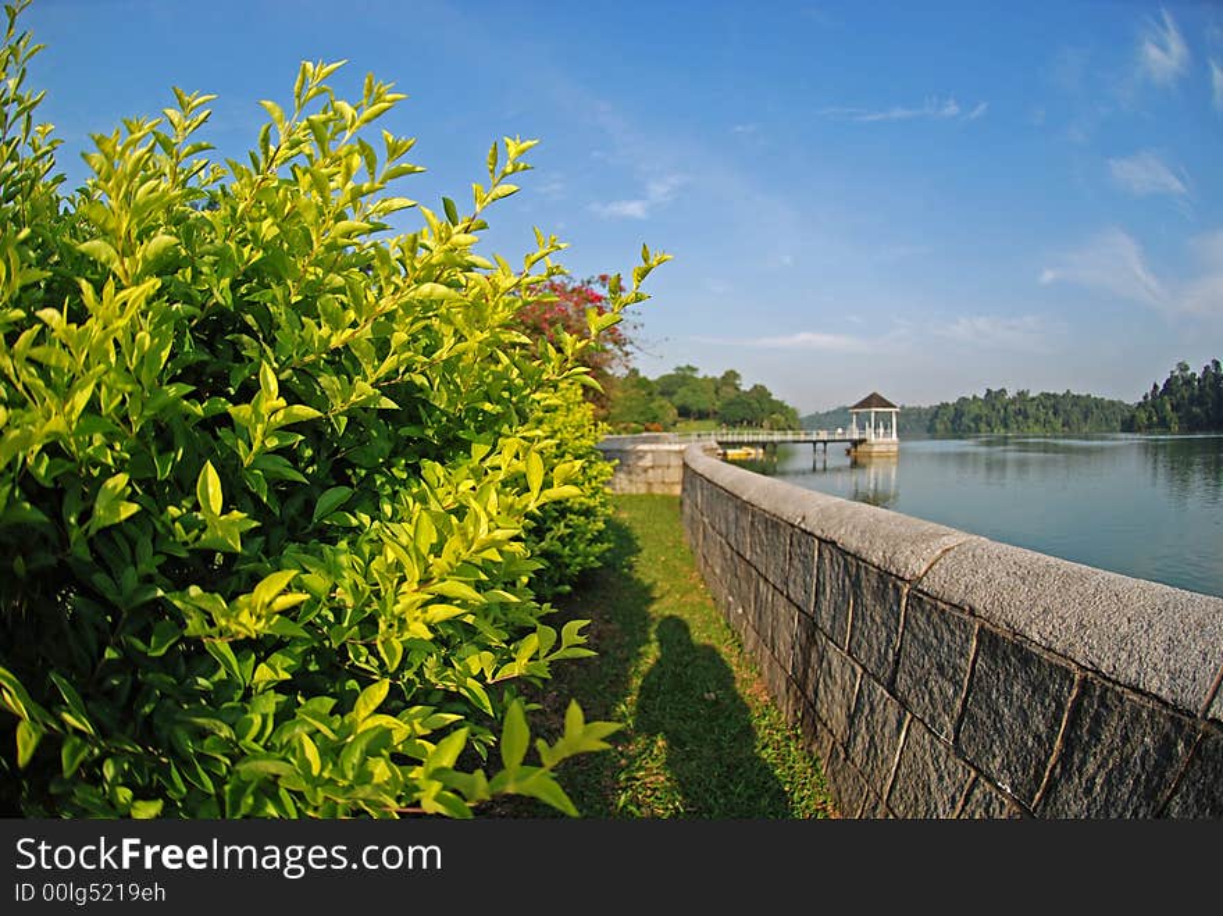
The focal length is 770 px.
* **the green bush at column 583, row 513 vs the point at column 28, row 319 closest:** The point at column 28, row 319.
* **the point at column 1179, row 731 depth value:** 1.57 m.
* **the point at column 1184, row 758 distance to camera:** 1.56 m.
* **camera range to the point at column 1045, row 729:** 1.79 m.
